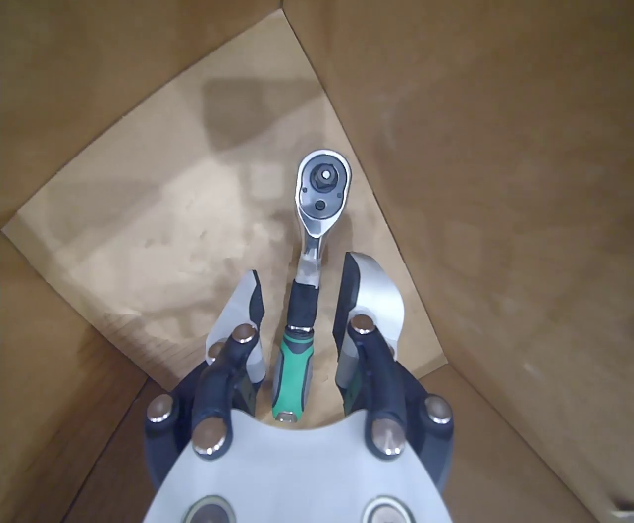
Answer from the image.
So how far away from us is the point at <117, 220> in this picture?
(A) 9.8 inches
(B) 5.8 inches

(B)

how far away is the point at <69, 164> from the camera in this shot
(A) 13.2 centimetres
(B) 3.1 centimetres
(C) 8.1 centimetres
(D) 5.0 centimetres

(A)

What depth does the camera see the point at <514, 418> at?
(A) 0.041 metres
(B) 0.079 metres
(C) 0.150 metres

(C)

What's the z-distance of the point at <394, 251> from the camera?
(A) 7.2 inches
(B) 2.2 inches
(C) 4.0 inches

(A)

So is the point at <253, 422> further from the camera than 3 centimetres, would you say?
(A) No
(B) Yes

(B)

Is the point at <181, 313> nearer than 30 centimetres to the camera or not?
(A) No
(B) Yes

(B)

